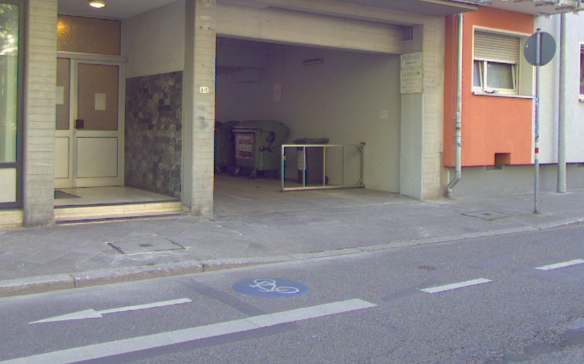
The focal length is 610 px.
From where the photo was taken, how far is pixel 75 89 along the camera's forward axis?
1050 cm

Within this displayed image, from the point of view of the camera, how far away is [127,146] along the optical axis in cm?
1109

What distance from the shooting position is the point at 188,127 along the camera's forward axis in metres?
9.29

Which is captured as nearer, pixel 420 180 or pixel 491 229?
pixel 491 229

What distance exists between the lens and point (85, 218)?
8.15 m

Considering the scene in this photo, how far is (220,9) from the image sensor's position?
10.0 m

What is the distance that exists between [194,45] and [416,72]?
520cm

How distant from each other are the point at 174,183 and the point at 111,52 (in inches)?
118

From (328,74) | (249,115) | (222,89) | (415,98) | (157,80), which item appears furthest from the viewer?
(222,89)

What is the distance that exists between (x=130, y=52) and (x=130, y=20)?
59 cm

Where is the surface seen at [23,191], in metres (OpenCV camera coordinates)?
(-3.56, 0.14, 7.69)

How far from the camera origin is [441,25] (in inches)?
504

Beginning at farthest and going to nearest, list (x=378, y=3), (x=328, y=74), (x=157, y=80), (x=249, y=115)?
(x=249, y=115), (x=328, y=74), (x=378, y=3), (x=157, y=80)

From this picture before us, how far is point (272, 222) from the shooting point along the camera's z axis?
9.08 m

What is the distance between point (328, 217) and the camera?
9.72 meters

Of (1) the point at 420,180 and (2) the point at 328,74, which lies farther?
(2) the point at 328,74

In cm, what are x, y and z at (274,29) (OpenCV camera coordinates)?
(-31, -263, 1084)

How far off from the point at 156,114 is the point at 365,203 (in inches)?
160

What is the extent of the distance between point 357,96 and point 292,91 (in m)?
2.23

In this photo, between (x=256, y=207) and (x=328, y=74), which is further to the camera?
(x=328, y=74)

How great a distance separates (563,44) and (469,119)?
3.90 metres

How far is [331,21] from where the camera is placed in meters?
11.7

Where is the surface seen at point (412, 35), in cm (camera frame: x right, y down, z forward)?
(238, -284, 1260)
